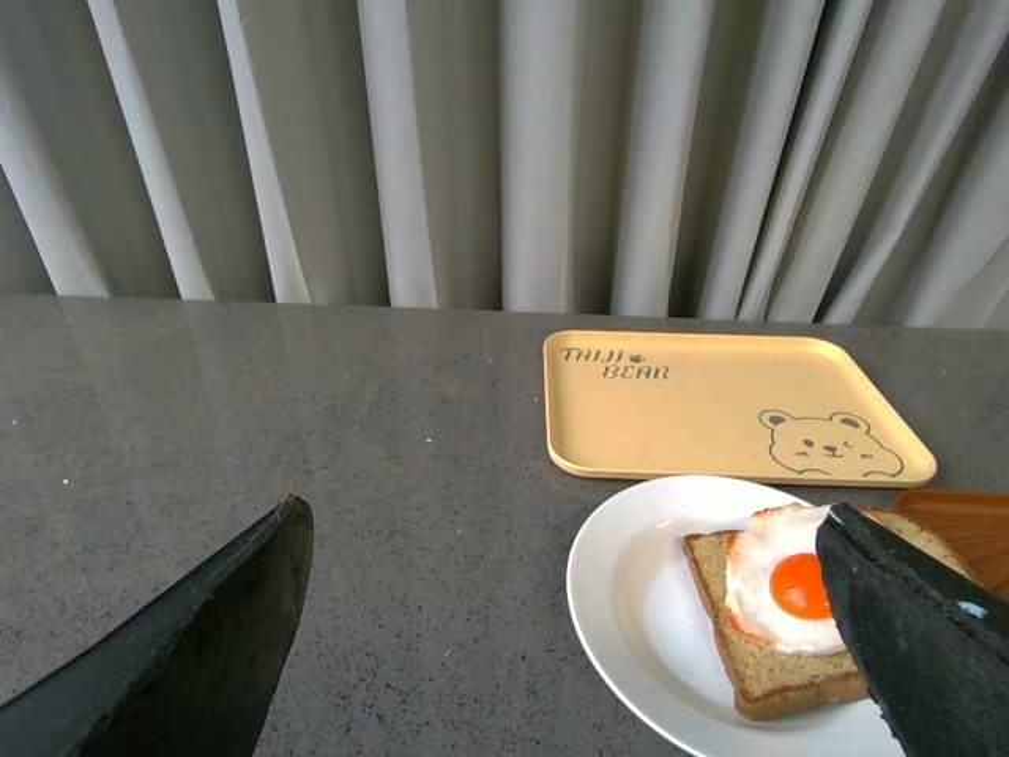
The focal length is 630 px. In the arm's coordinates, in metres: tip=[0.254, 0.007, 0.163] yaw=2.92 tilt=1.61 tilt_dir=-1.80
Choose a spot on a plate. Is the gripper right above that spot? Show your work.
Plate: at (642, 626)
Going straight down, the gripper lands: below the image
Gap right in the image ≈ 0.081 m
Gap up in the image ≈ 0.180 m
Image right, in the arm's axes = (cos(yaw), sin(yaw)) = (cos(2.92), sin(2.92)) = (-0.976, 0.220)
Image up, in the arm's axes = (-sin(yaw), cos(yaw)) = (-0.220, -0.976)
Move = gap right × image right + gap up × image up = 0.081 × (-0.976, 0.220) + 0.180 × (-0.220, -0.976) = (-0.119, -0.158) m
New position = tip + move = (0.254, 0.007) + (-0.119, -0.158) = (0.135, -0.151) m
Length of the move = √((-0.119)² + (-0.158)²) = 0.198 m
Lined up (within 0.02 m)? 0.198 ≥ 0.02, so no
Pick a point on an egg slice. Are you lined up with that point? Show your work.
Egg slice: at (776, 592)
Going straight down, the gripper lands: below the image
Gap right in the image ≈ 0.140 m
Gap up in the image ≈ 0.158 m
Image right, in the arm's axes = (cos(yaw), sin(yaw)) = (cos(2.92), sin(2.92)) = (-0.976, 0.220)
Image up, in the arm's axes = (-sin(yaw), cos(yaw)) = (-0.220, -0.976)
Move = gap right × image right + gap up × image up = 0.140 × (-0.976, 0.220) + 0.158 × (-0.220, -0.976) = (-0.171, -0.123) m
New position = tip + move = (0.254, 0.007) + (-0.171, -0.123) = (0.083, -0.116) m
Length of the move = √((-0.171)² + (-0.123)²) = 0.211 m
Lined up (within 0.02 m)? 0.211 ≥ 0.02, so no
